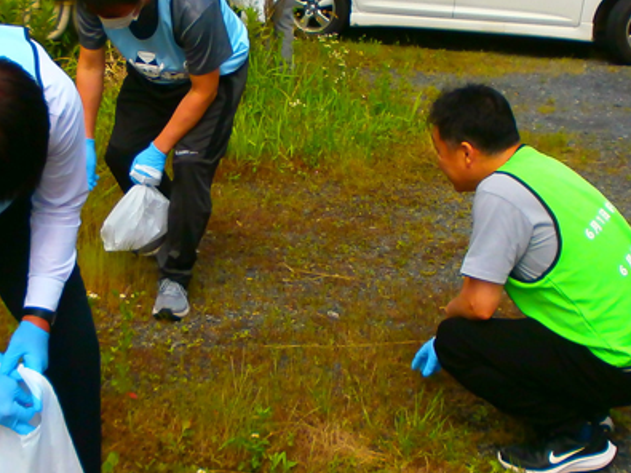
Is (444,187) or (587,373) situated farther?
(444,187)

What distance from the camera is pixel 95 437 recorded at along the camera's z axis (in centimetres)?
274

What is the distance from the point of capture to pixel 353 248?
16.6 ft

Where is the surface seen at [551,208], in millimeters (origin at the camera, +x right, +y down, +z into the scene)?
(648, -79, 3104)

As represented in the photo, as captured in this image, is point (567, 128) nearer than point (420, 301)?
No

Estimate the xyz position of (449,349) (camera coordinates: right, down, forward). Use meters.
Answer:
(0.39, 0.33, 3.35)

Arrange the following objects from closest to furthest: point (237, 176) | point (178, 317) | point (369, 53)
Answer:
point (178, 317), point (237, 176), point (369, 53)

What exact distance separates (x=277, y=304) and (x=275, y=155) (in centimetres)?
188

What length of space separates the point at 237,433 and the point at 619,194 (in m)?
3.40

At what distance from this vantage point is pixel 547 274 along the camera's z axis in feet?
10.4

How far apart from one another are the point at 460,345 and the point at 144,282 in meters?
1.60

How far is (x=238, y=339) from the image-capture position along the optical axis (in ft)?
13.4

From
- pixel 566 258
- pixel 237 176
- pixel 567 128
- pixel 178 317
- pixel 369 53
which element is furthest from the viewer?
pixel 369 53

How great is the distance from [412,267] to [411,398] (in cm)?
126

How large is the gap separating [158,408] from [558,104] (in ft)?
17.7

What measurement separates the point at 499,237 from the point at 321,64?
469 cm

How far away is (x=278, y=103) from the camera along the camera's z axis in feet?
21.6

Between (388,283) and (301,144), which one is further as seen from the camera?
(301,144)

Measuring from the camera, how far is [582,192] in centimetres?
320

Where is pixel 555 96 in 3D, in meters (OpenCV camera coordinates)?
(1.80, -1.05, 8.43)

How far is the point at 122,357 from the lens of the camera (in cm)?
370

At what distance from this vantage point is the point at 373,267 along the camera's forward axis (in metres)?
4.86

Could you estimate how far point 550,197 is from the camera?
3.12m
